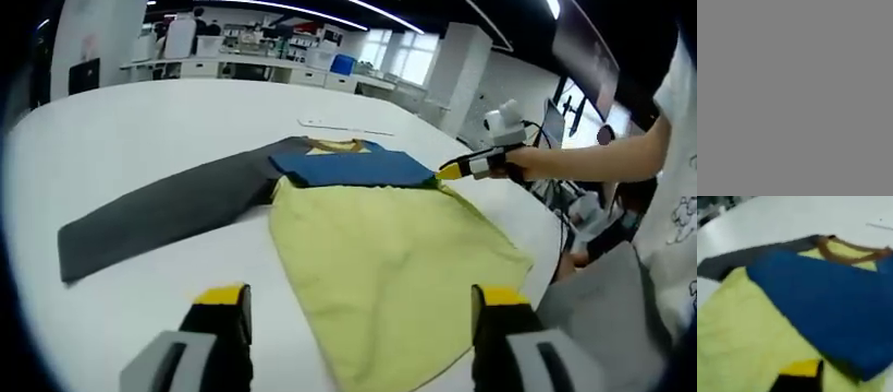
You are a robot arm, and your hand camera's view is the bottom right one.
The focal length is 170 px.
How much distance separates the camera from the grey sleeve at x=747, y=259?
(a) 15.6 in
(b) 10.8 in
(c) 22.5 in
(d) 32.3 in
a
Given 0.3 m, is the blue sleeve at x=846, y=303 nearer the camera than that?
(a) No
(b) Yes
b
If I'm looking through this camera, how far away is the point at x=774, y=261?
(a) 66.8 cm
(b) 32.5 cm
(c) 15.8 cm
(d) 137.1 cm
b
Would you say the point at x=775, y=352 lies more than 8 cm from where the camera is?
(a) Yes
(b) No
a
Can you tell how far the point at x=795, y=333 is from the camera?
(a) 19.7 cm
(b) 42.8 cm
a
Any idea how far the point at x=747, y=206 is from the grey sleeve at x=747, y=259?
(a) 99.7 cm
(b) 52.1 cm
a
